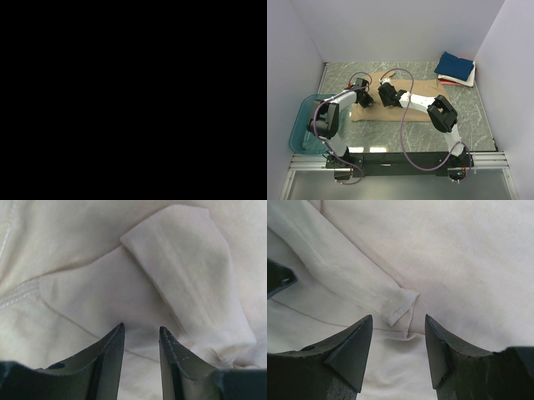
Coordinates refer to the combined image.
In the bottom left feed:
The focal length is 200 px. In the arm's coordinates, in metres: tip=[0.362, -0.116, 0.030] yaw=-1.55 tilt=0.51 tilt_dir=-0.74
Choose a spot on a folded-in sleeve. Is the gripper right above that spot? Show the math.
Folded-in sleeve: pixel (191, 279)
Spot straight below the gripper: (134, 317)
Gap right in the image ~ 0.033 m
Gap up in the image ~ 0.038 m
Image right, in the arm's axes = (cos(yaw), sin(yaw)) = (cos(-1.55), sin(-1.55)) = (0.021, -1.000)
Image up, in the arm's axes = (-sin(yaw), cos(yaw)) = (1.000, 0.021)
Move = gap right * image right + gap up * image up = 0.033 * (0.021, -1.000) + 0.038 * (1.000, 0.021) = (0.039, -0.032) m
Goal = tip + move = (0.362, -0.116) + (0.039, -0.032) = (0.401, -0.148) m
Length of the move = sqrt(0.039**2 + (-0.032)**2) = 0.050 m
Lined up (within 0.02 m)? 0.050 >= 0.02, so no
